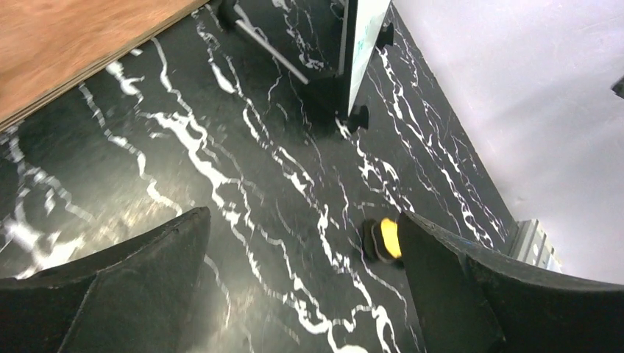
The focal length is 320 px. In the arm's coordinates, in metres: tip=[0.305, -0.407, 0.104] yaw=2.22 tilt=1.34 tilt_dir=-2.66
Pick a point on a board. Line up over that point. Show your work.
Board: at (63, 36)
Going straight down, the gripper lands at: (227, 246)
Offset right in the picture ≈ -0.118 m
Offset up in the picture ≈ 0.102 m
Picture right, in the arm's axes = (cos(yaw), sin(yaw)) = (cos(2.22), sin(2.22)) = (-0.605, 0.797)
Picture up, in the arm's axes = (-sin(yaw), cos(yaw)) = (-0.797, -0.605)
Move = offset right × picture right + offset up × picture up = -0.118 × (-0.605, 0.797) + 0.102 × (-0.797, -0.605) = (-0.010, -0.156) m
Goal = tip + move = (0.305, -0.407) + (-0.010, -0.156) = (0.295, -0.563) m
Distance to move = √((-0.010)² + (-0.156)²) = 0.156 m
Lined up before moving (within 0.02 m)? 0.156 ≥ 0.02, so no
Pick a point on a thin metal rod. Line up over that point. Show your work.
Thin metal rod: at (241, 23)
Going straight down, the gripper lands at: (227, 246)
Offset right in the picture ≈ -0.013 m (as if seen from straight overhead; perspective puts the point's pixel right of the landing spot)
Offset up in the picture ≈ 0.192 m
Picture right, in the arm's axes = (cos(yaw), sin(yaw)) = (cos(2.22), sin(2.22)) = (-0.605, 0.797)
Picture up, in the arm's axes = (-sin(yaw), cos(yaw)) = (-0.797, -0.605)
Move = offset right × picture right + offset up × picture up = -0.013 × (-0.605, 0.797) + 0.192 × (-0.797, -0.605) = (-0.145, -0.127) m
Goal = tip + move = (0.305, -0.407) + (-0.145, -0.127) = (0.160, -0.534) m
Distance to move = √((-0.145)² + (-0.127)²) = 0.193 m
Lined up before moving (within 0.02 m)? 0.193 ≥ 0.02, so no
